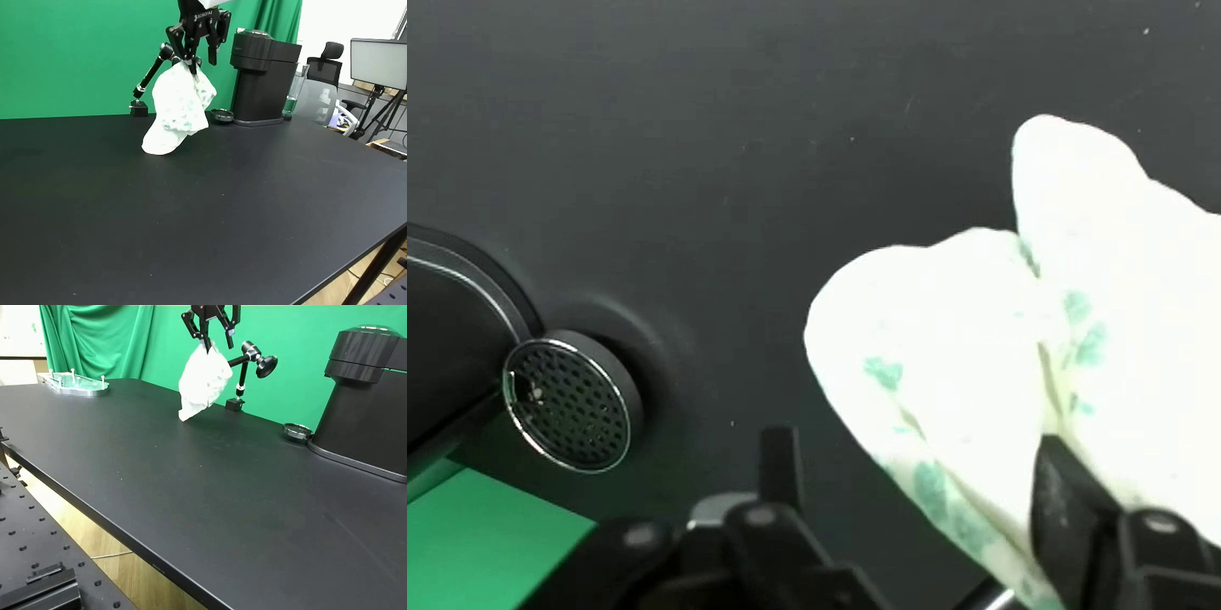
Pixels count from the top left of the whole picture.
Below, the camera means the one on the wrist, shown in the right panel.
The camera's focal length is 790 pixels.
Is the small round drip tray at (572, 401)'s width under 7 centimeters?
no
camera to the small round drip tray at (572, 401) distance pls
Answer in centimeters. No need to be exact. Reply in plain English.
From the lens, the small round drip tray at (572, 401) is about 46 centimeters away.
